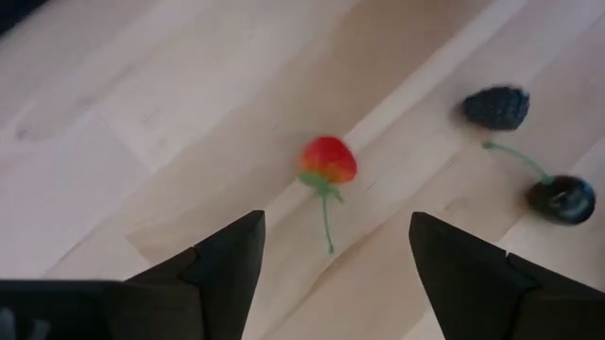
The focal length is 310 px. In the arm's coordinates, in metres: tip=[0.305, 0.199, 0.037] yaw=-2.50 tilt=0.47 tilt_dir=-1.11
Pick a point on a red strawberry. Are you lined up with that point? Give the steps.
Red strawberry: pixel (327, 161)
Where the gripper would land: (318, 221)
Offset right in the picture ≈ 0.002 m
Offset up in the picture ≈ 0.026 m
Picture right, in the arm's axes = (cos(yaw), sin(yaw)) = (cos(-2.50), sin(-2.50)) = (-0.801, -0.598)
Picture up, in the arm's axes = (-sin(yaw), cos(yaw)) = (0.598, -0.801)
Move = offset right × picture right + offset up × picture up = 0.002 × (-0.801, -0.598) + 0.026 × (0.598, -0.801) = (0.014, -0.022) m
New position = tip + move = (0.305, 0.199) + (0.014, -0.022) = (0.319, 0.177) m
Distance to move = √(0.014² + (-0.022)²) = 0.026 m
Lined up (within 0.02 m)? 0.026 ≥ 0.02, so no
